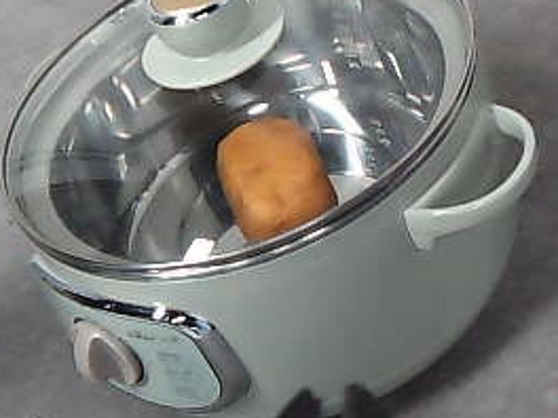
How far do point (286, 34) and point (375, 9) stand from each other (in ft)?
0.184

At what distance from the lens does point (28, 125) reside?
510 mm

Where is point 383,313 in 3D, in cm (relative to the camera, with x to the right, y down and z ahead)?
(4.6, 4.6, 41.4)

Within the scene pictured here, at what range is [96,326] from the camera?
1.412ft

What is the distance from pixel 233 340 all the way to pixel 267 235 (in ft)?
0.244

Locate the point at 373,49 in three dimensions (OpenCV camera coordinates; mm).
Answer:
(51, -87, 517)

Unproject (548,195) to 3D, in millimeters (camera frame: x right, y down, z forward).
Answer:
(153, -8, 536)

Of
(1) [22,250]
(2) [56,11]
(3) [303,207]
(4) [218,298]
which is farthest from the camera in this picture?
(2) [56,11]

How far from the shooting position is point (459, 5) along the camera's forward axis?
0.447 meters

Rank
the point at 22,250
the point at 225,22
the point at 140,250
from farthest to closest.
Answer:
the point at 22,250, the point at 140,250, the point at 225,22

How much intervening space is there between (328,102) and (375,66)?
0.038 meters

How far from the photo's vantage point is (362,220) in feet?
1.265

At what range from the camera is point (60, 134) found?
51.5cm

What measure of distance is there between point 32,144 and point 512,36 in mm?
330

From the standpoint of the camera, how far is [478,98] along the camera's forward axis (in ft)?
1.365

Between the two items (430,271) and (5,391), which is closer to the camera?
(430,271)

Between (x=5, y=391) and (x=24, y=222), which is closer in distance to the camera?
(x=24, y=222)

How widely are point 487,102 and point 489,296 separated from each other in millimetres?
101

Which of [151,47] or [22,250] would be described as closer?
[151,47]

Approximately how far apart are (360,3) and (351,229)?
0.569 feet

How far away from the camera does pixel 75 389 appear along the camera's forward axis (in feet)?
1.804

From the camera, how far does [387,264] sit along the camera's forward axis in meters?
0.401

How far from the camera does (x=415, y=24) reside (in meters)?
0.483
